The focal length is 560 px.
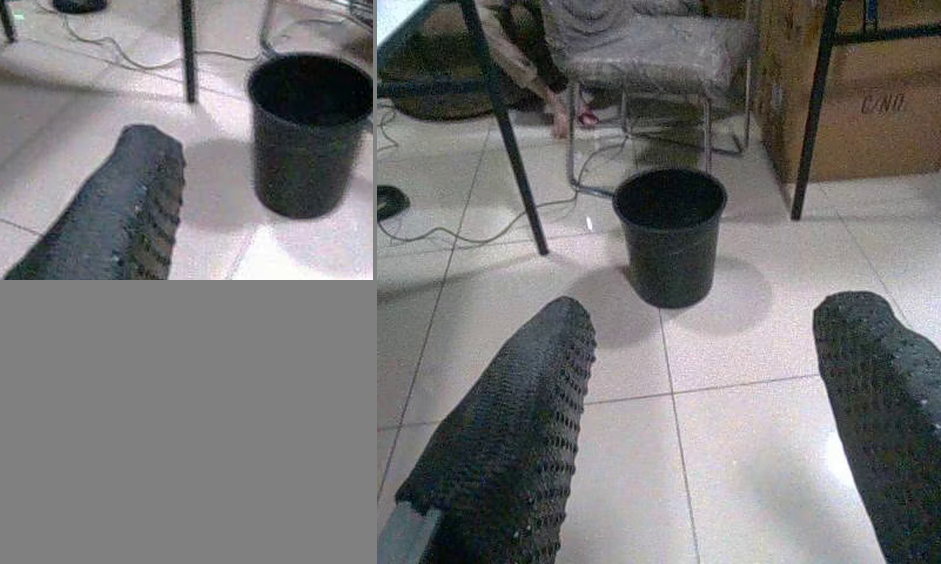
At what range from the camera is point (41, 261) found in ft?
0.223

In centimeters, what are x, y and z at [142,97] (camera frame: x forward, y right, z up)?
(141.1, -10.6, 10.6)

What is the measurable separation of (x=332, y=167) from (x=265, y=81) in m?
0.224

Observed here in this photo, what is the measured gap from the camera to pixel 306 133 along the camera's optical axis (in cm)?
92.5

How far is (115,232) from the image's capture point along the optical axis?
0.230 ft

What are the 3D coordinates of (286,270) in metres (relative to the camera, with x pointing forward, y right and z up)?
(1.018, 0.183, -0.239)

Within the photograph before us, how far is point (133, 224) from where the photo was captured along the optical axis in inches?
2.84

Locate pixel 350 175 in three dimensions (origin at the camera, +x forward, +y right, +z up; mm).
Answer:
(1068, 321, -70)

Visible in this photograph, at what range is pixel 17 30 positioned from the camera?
65.23 inches

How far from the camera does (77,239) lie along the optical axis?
0.069 metres

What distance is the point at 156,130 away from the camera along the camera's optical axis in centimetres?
9.6

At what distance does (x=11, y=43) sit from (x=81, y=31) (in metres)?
0.188

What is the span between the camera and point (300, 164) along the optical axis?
0.987 m

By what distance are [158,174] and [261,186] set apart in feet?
3.416

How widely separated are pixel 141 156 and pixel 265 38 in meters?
1.496

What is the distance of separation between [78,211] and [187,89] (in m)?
1.305

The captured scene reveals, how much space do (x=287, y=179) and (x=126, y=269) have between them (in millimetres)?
982

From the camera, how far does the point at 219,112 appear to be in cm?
136.1
